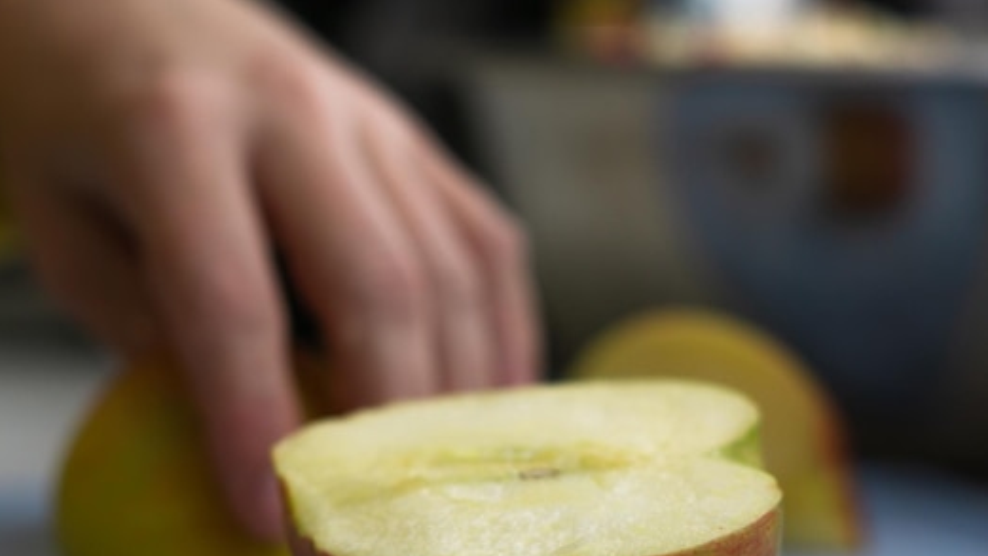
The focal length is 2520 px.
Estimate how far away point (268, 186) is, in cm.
47.7
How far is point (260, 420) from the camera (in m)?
0.456
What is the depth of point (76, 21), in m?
0.510
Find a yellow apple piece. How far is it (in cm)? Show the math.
Position in the image: (539, 541)
Opposite edges: (292, 537), (778, 541)
Span in the image = sqrt((778 - 292)^2 + (541 - 537)^2) = 486 px
True span: about 7.0 cm
Depth = focal length * true span / span in the image = 2520 * 7.0 / 486 = 36.3 cm
